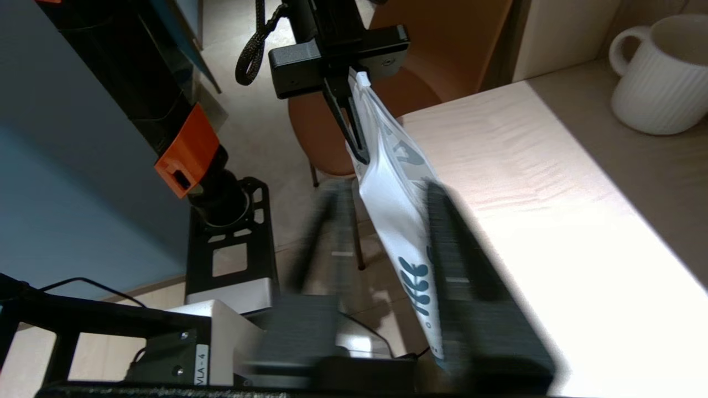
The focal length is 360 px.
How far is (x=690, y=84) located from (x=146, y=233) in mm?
1201

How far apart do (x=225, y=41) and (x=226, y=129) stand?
0.881 m

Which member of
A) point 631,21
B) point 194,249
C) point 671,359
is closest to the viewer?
point 671,359

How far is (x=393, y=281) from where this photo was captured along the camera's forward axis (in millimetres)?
1158

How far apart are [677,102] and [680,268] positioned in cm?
17.6

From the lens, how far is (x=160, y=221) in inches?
42.17

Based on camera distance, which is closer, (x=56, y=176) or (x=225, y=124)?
(x=56, y=176)

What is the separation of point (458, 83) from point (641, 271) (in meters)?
0.618

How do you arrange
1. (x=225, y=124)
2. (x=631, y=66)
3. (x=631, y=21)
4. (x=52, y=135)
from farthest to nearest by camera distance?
(x=225, y=124), (x=52, y=135), (x=631, y=21), (x=631, y=66)

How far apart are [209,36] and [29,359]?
2.053 m

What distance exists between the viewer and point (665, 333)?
29.8 cm

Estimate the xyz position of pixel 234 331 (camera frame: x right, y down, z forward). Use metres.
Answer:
(-0.126, 0.138, 0.369)

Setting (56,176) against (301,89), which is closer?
(301,89)

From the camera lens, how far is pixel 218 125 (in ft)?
6.005

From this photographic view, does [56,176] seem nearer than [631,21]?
No

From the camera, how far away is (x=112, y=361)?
1163 mm

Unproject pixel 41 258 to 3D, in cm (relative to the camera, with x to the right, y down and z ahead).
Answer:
(-91.3, 17.5, 101.9)

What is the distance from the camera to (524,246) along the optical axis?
1.183ft

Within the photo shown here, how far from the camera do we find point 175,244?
1.148 m

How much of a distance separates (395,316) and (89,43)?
983 mm

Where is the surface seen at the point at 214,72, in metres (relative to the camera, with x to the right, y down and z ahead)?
(-0.848, -0.761, 2.127)

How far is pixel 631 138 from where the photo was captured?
1.353 feet

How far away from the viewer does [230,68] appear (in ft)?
6.944
